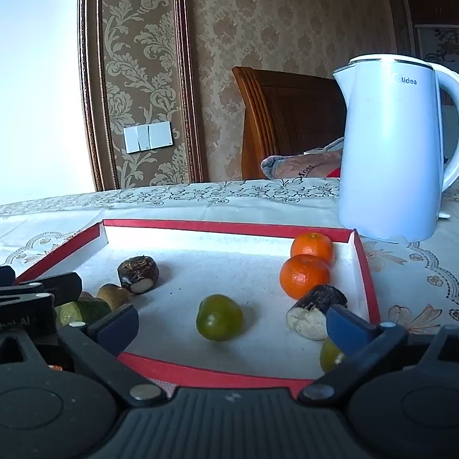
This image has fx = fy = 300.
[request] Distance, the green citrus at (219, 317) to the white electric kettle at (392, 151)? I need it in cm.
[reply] Roughly 27.7 cm.
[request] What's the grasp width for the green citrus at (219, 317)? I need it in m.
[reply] Something like 0.033 m.
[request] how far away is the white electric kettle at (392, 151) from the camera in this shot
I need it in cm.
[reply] Close to 30.7 cm.
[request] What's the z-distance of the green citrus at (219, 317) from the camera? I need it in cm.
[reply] That's 19.7 cm.
